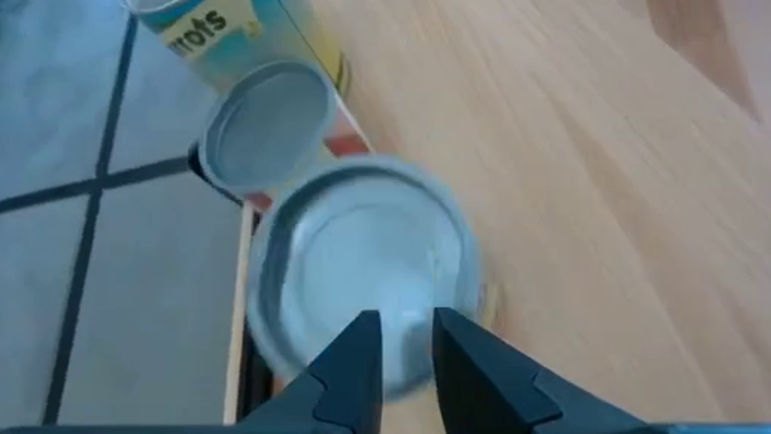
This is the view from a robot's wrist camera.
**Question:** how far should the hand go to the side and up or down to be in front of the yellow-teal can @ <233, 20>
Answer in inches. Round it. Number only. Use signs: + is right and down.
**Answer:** [-2, -3]

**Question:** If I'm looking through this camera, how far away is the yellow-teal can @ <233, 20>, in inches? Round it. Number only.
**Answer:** 7

